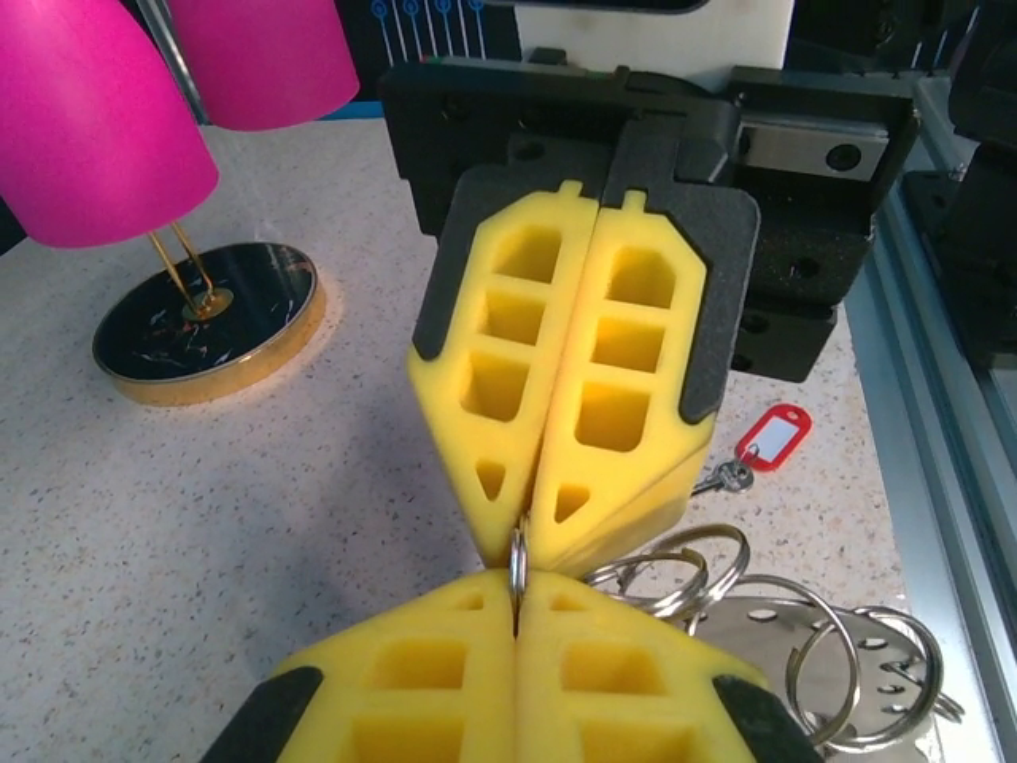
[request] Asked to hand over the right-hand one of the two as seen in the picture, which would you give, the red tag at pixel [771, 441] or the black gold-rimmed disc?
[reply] the red tag
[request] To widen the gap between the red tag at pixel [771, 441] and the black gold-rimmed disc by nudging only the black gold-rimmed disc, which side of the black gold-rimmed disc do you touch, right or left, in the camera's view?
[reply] right
